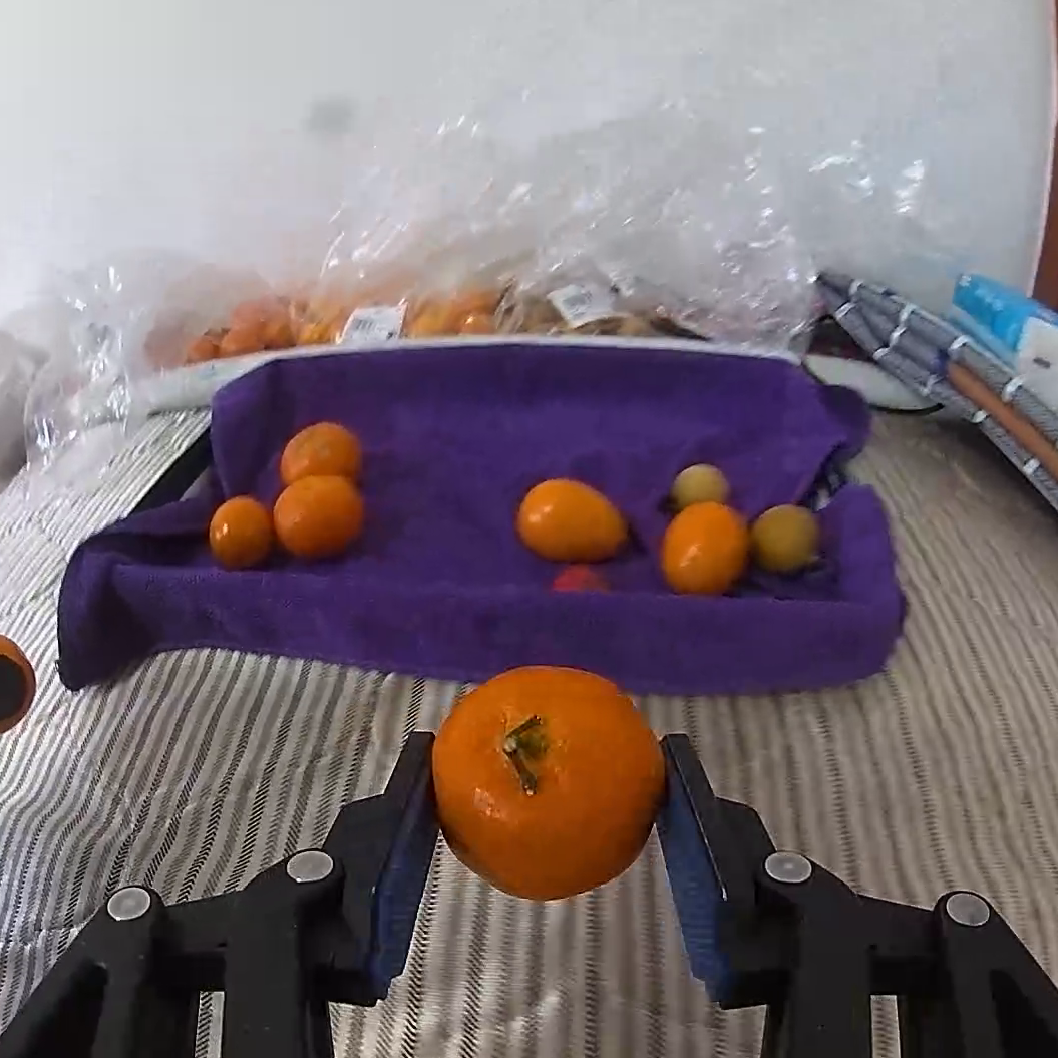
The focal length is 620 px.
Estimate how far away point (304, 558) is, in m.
0.255
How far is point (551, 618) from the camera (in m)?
0.195
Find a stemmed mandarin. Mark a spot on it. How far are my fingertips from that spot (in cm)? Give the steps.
Where the fingertips would meet: at (551, 761), depth ≈ 12.9 cm
Stemmed mandarin: at (549, 783), depth ≈ 9.0 cm
Ahead = object depth - fingertip depth = 9.0 - 12.9 = -3.9 cm
Right of the fingertips ≈ -0.1 cm
Down from the fingertips ≈ -0.8 cm
Distance = √(ahead² + right² + down²) = √((-3.9)² + (-0.1)² + (-0.8)²) = 4.0 cm
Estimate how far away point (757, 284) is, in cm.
33.9
